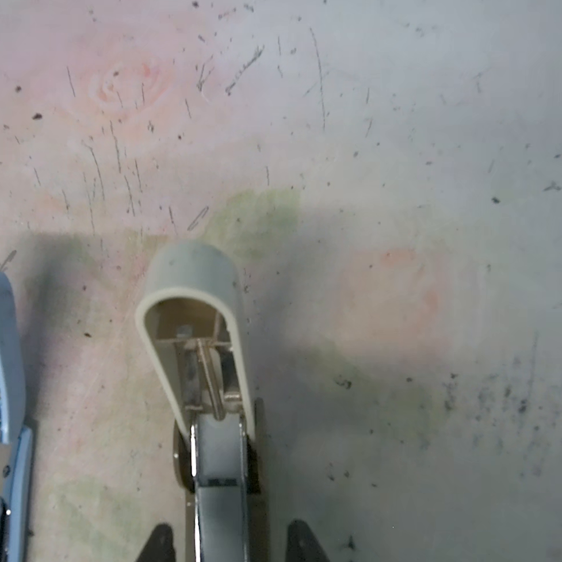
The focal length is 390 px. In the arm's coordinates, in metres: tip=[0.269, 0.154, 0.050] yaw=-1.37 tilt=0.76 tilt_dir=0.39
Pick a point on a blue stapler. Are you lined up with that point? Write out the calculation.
Blue stapler: pixel (13, 341)
Spot straight below the gripper: (232, 524)
Offset right in the image ~ -0.076 m
Offset up in the image ~ 0.053 m
Image right, in the arm's axes = (cos(yaw), sin(yaw)) = (cos(-1.37), sin(-1.37)) = (0.199, -0.980)
Image up, in the arm's axes = (-sin(yaw), cos(yaw)) = (0.980, 0.199)
Move = offset right * image right + offset up * image up = -0.076 * (0.199, -0.980) + 0.053 * (0.980, 0.199) = (0.037, 0.085) m
Target = tip + move = (0.269, 0.154) + (0.037, 0.085) = (0.306, 0.239) m
Length of the move = sqrt(0.037**2 + 0.085**2) = 0.093 m
Lined up (within 0.02 m)? 0.093 >= 0.02, so no
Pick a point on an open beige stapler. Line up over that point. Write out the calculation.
Open beige stapler: pixel (194, 275)
Spot straight below the gripper: (232, 524)
Offset right in the image ~ 0.001 m
Offset up in the image ~ 0.053 m
Image right, in the arm's axes = (cos(yaw), sin(yaw)) = (cos(-1.37), sin(-1.37)) = (0.199, -0.980)
Image up, in the arm's axes = (-sin(yaw), cos(yaw)) = (0.980, 0.199)
Move = offset right * image right + offset up * image up = 0.001 * (0.199, -0.980) + 0.053 * (0.980, 0.199) = (0.052, 0.010) m
Target = tip + move = (0.269, 0.154) + (0.052, 0.010) = (0.321, 0.164) m
Length of the move = sqrt(0.052**2 + 0.010**2) = 0.053 m
Lined up already (within 0.02 m)? 0.053 >= 0.02, so no
